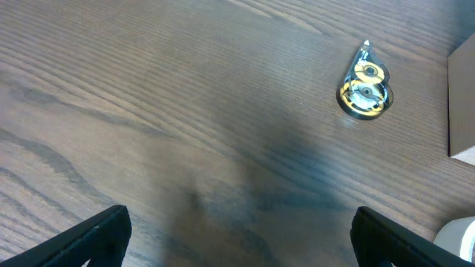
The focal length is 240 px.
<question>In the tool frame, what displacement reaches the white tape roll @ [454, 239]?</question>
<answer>0.140 m right / 0.057 m down / 0.038 m forward</answer>
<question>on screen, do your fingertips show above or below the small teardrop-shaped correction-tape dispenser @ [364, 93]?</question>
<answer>below</answer>
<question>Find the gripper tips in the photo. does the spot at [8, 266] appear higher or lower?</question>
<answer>lower</answer>
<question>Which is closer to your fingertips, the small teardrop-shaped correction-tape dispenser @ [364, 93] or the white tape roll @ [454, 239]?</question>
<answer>white tape roll</answer>
